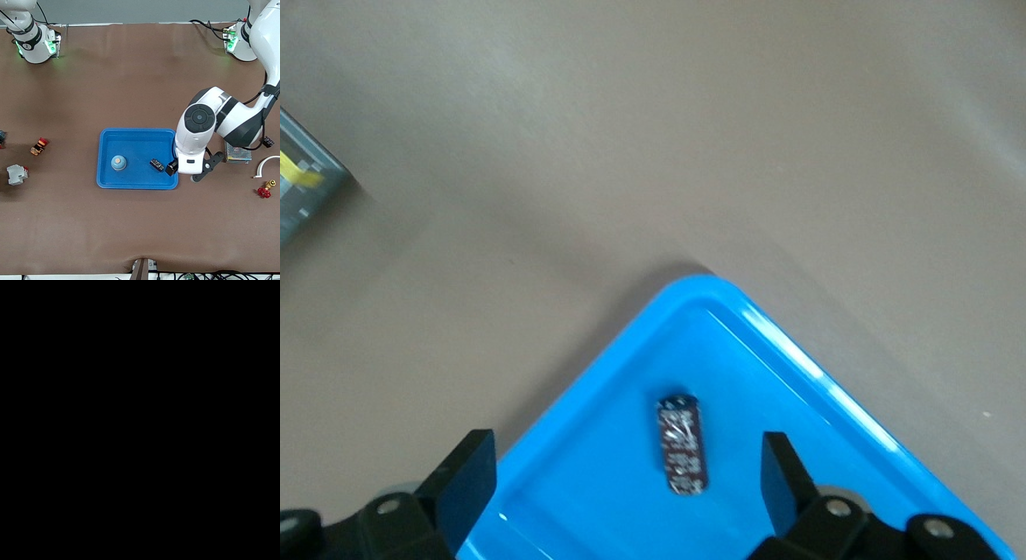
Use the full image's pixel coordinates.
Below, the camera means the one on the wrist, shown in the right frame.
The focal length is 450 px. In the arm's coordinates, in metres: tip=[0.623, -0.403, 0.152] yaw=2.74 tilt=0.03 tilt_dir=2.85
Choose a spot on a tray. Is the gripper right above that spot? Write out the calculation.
Tray: at (770, 350)
Going straight down, the gripper lands at: (635, 357)
Gap right in the picture ≈ 0.087 m
Gap up in the picture ≈ 0.008 m
Picture right, in the arm's axes = (cos(yaw), sin(yaw)) = (cos(2.74), sin(2.74)) = (-0.920, 0.391)
Picture up, in the arm's axes = (-sin(yaw), cos(yaw)) = (-0.391, -0.920)
Move = gap right × picture right + gap up × picture up = 0.087 × (-0.920, 0.391) + 0.008 × (-0.391, -0.920) = (-0.083, 0.027) m
Target = tip + move = (0.623, -0.403) + (-0.083, 0.027) = (0.540, -0.376) m
Distance to move = √((-0.083)² + 0.027²) = 0.087 m
Lined up (within 0.02 m)? 0.087 ≥ 0.02, so no
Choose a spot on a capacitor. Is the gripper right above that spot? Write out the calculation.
Capacitor: at (681, 445)
Going straight down, the gripper lands at: (635, 357)
Gap right in the picture ≈ 0.029 m
Gap up in the picture ≈ -0.054 m
Picture right, in the arm's axes = (cos(yaw), sin(yaw)) = (cos(2.74), sin(2.74)) = (-0.920, 0.391)
Picture up, in the arm's axes = (-sin(yaw), cos(yaw)) = (-0.391, -0.920)
Move = gap right × picture right + gap up × picture up = 0.029 × (-0.920, 0.391) + (-0.054) × (-0.391, -0.920) = (-0.006, 0.061) m
Target = tip + move = (0.623, -0.403) + (-0.006, 0.061) = (0.617, -0.342) m
Distance to move = √((-0.006)² + 0.061²) = 0.061 m
Lined up (within 0.02 m)? 0.061 ≥ 0.02, so no
